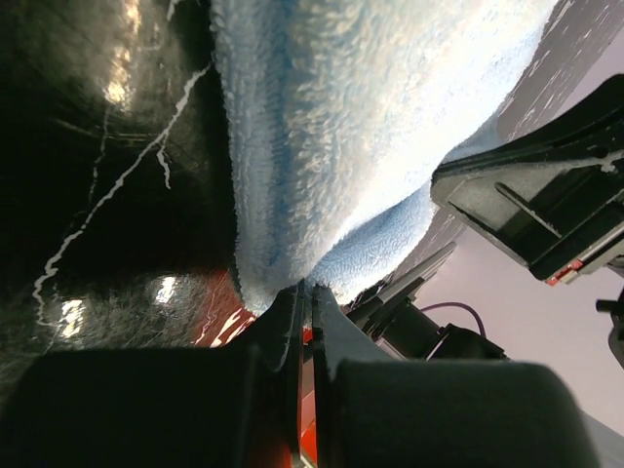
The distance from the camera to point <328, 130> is 8.5 centimeters.
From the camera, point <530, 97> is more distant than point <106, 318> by 24.4 centimeters.
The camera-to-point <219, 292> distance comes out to 12.9 centimeters.
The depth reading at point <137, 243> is 8.4 centimeters.
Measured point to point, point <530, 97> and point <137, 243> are 36.6 centimeters apart.
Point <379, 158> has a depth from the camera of 11.3 centimeters.
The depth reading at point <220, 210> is 10.0 centimeters.
